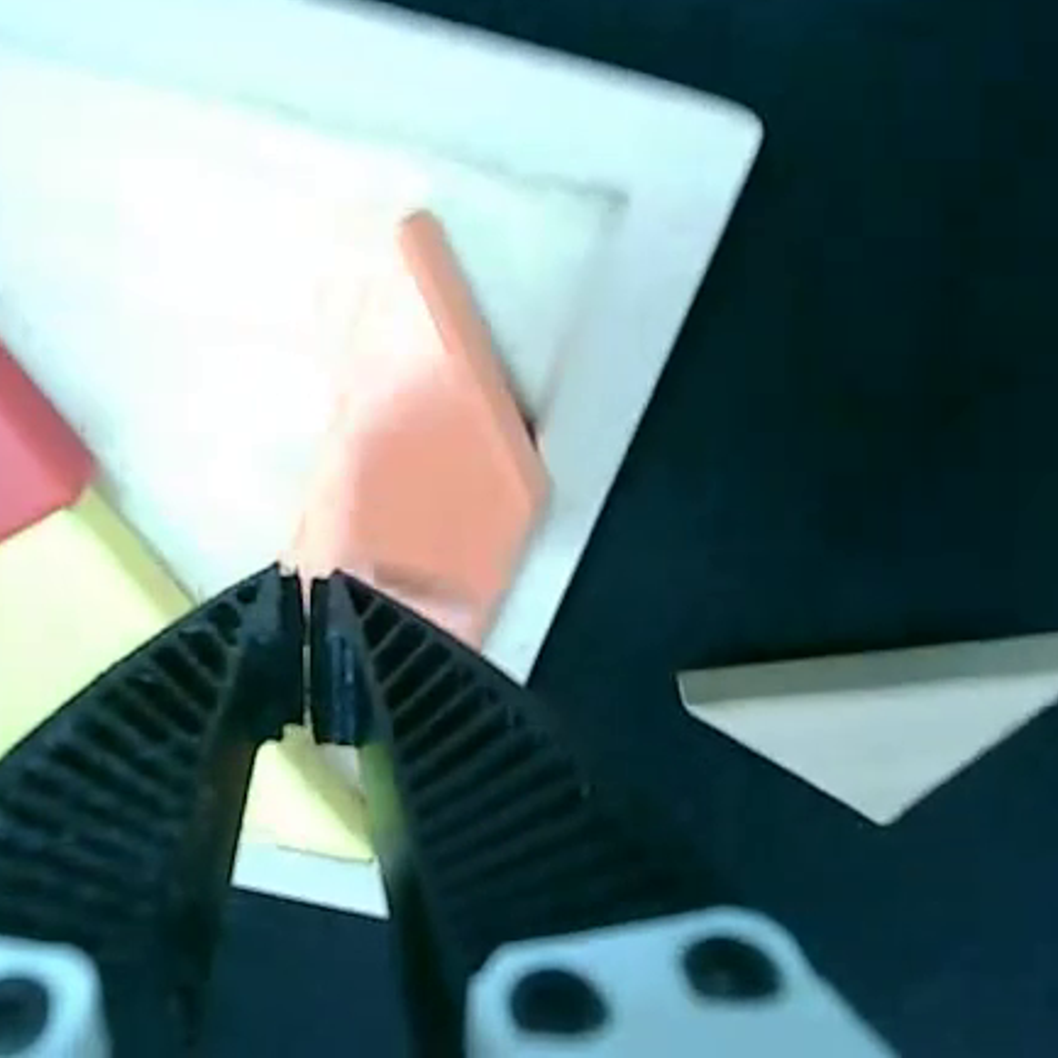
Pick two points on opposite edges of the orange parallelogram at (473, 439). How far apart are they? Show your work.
Physical span ≈ 2.6 cm
Endpoints: (345, 389), (543, 467)
Apparent span = √((543 - 345)² + (467 - 389)²) = 213 px
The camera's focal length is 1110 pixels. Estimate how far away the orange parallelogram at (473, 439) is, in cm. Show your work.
Depth = focal length · physical span / apparent span = 1110 · 2.6 / 213 = 13.5 cm
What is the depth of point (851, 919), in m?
0.17
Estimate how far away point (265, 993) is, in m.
0.19
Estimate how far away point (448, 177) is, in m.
0.12
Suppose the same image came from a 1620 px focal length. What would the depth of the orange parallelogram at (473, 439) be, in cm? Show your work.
Depth = focal length · physical span / apparent span = 1620 · 2.6 / 213 = 19.8 cm
